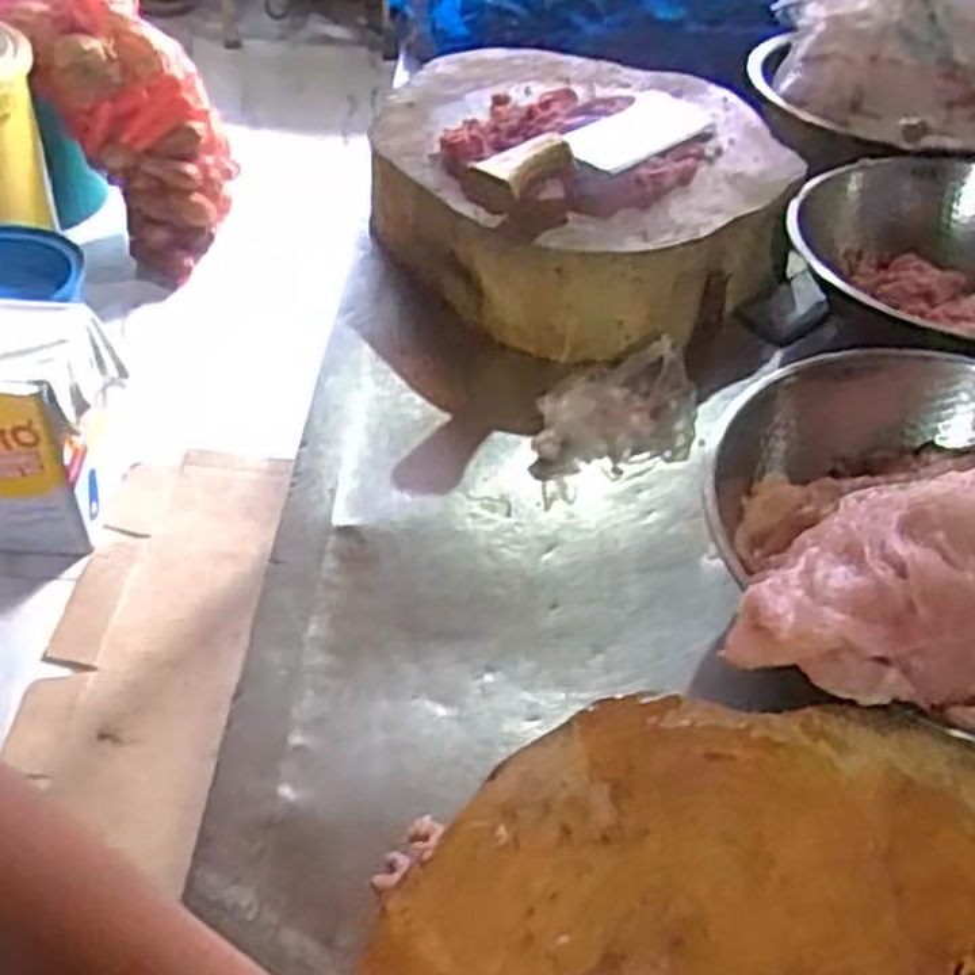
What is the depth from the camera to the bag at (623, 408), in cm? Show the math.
Opposite edges: (537, 408), (696, 408)
True size parallel to the image plane ~ 13.2 cm
Apparent size = 696 - 537 = 159 px
Focal length ~ 1030 px
Distance = focal length * true size / apparent size = 1030 * 13.2 / 159 = 85.5 cm
